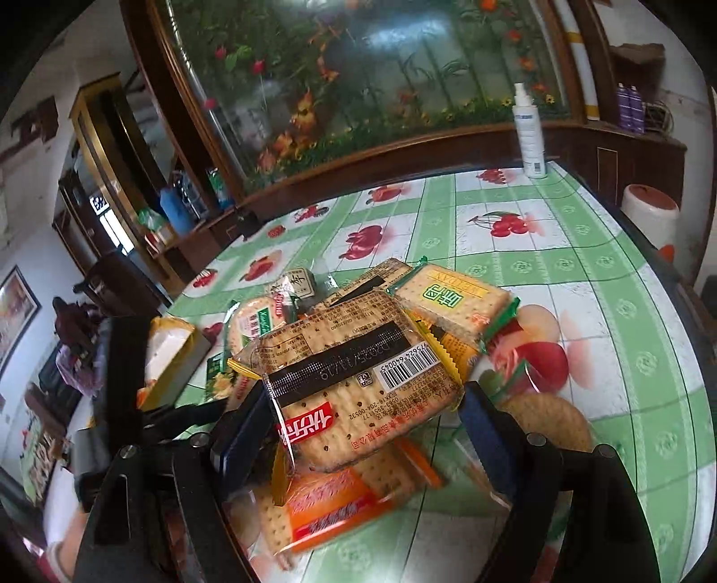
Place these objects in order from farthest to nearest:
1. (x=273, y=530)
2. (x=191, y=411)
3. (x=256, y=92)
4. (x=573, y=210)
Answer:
(x=256, y=92) → (x=573, y=210) → (x=191, y=411) → (x=273, y=530)

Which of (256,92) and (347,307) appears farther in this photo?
(256,92)

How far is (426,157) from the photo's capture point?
103.3cm

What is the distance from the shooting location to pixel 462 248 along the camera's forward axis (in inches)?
11.78

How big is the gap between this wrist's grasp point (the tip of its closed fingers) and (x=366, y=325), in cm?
2.8

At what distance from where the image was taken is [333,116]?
1.037m

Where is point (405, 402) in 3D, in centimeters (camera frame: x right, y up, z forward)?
(1.5, -3.6, 10.2)

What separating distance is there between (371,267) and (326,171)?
3.447 ft

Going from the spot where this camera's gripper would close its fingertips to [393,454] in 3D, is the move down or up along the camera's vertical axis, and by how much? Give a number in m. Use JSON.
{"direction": "down", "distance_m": 0.050}

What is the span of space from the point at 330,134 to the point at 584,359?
1.329m

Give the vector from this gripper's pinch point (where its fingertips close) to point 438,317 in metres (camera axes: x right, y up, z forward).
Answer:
(0.051, 0.030, 0.063)

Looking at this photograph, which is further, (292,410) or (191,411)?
(191,411)

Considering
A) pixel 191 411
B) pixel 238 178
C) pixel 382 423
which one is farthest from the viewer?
pixel 238 178

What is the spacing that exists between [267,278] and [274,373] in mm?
346

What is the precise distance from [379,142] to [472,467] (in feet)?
4.151

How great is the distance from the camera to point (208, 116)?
106.4cm

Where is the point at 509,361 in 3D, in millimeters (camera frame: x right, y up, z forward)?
(105, -38, 180)

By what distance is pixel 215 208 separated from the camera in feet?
4.719

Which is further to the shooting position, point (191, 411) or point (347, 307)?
point (191, 411)

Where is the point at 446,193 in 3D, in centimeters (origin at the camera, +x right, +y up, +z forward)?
(13.6, 19.4, 42.4)

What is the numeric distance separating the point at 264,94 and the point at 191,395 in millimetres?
1369

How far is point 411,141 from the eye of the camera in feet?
3.285

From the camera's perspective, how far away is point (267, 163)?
1.256m

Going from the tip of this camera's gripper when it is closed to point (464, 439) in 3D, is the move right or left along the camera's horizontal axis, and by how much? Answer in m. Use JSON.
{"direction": "right", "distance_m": 0.061}

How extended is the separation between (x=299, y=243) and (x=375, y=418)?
0.429 m

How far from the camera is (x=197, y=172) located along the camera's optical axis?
1291 millimetres

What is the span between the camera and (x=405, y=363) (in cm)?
11.4
